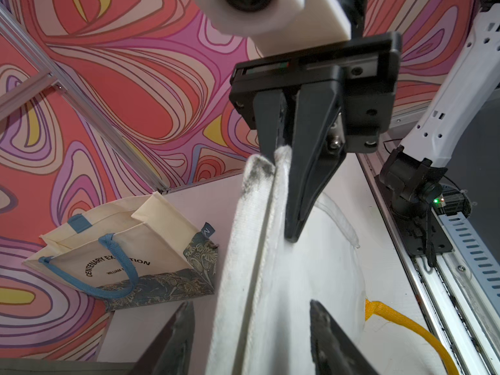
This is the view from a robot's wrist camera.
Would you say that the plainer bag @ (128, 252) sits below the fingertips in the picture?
no
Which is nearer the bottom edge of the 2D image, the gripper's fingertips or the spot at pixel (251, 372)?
the spot at pixel (251, 372)
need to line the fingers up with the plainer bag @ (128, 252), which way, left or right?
left
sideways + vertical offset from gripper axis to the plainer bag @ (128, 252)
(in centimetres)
23.9cm to the left; 20.6cm down
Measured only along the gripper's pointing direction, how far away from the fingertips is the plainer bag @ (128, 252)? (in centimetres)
approximately 27.0cm
